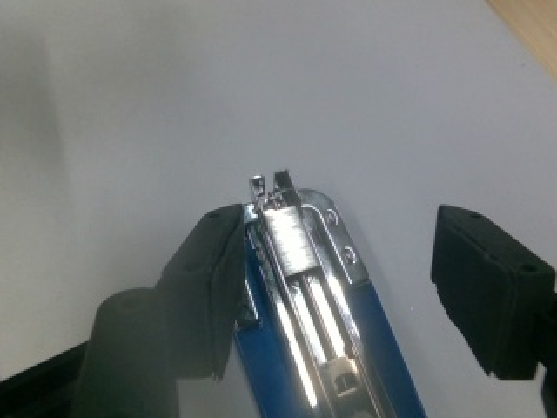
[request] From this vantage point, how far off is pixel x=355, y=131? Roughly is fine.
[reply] 196 millimeters.
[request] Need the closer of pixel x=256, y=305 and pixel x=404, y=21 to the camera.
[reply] Pixel x=256, y=305, by the look of it.
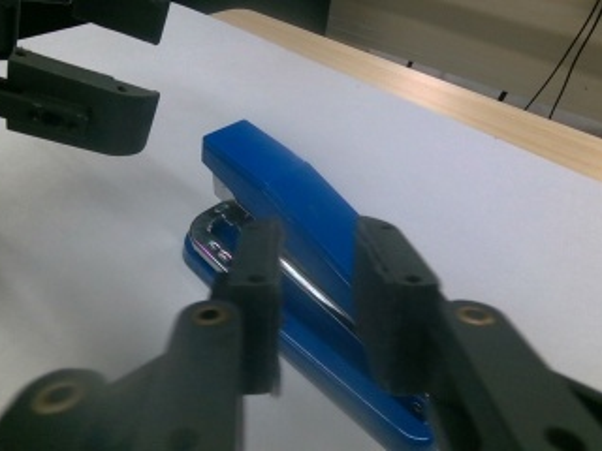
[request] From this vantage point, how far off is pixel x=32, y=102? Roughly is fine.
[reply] 108 millimeters.
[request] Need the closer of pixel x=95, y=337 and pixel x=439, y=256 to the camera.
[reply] Pixel x=95, y=337, by the look of it.
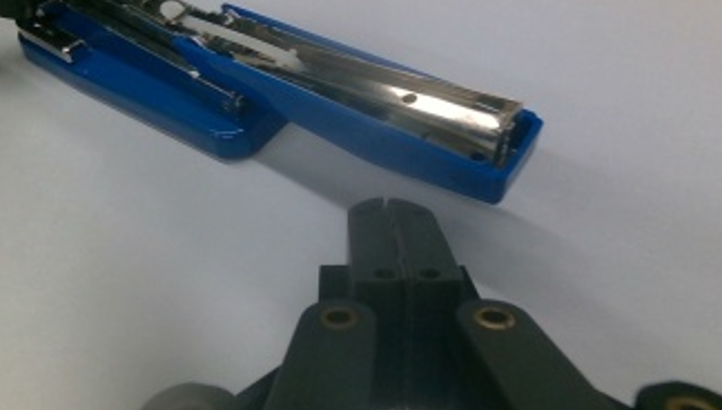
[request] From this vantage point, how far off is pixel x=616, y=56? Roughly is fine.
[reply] 189 millimeters.
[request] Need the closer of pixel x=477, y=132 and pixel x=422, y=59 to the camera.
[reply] Pixel x=477, y=132, by the look of it.
